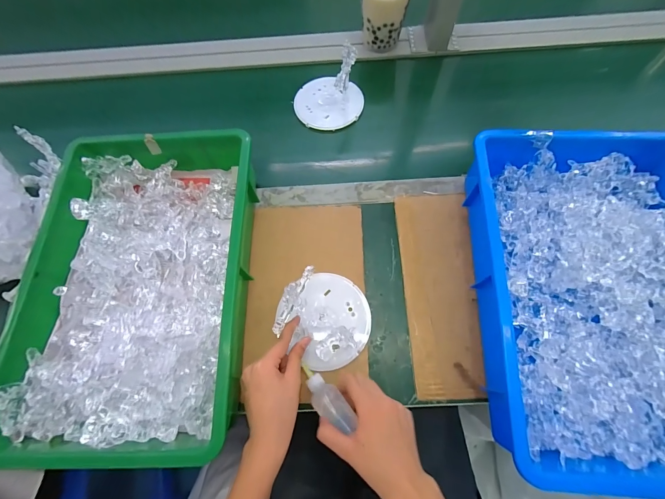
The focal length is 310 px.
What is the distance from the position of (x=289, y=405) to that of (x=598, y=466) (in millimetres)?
334

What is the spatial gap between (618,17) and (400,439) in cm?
94.4

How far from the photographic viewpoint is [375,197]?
50.3 cm

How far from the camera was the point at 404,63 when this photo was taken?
682 millimetres

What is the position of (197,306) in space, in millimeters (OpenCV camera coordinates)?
(-182, 77, 410)

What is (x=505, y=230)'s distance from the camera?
43.4 cm

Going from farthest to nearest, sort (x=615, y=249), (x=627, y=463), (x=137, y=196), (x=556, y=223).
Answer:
(x=137, y=196), (x=556, y=223), (x=615, y=249), (x=627, y=463)

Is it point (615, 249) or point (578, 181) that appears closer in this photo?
point (615, 249)

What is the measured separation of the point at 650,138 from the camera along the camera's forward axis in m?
0.42

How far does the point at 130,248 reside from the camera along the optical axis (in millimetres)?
427

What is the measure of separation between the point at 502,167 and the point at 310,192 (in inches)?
11.98

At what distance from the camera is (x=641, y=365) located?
344 millimetres

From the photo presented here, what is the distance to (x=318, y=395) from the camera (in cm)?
36.5

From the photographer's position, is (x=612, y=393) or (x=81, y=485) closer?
(x=612, y=393)

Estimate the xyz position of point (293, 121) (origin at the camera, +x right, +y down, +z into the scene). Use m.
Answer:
(-0.074, -0.240, 0.573)

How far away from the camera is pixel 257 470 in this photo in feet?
0.98

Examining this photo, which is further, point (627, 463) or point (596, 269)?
point (596, 269)

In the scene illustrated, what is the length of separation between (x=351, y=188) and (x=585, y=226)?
0.32m

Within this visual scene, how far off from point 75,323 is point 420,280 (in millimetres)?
474

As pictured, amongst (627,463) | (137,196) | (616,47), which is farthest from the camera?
(616,47)

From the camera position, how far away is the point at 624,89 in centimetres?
77.5

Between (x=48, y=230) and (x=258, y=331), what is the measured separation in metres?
0.31

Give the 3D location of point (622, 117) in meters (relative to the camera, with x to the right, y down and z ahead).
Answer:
(0.774, -0.353, 0.816)
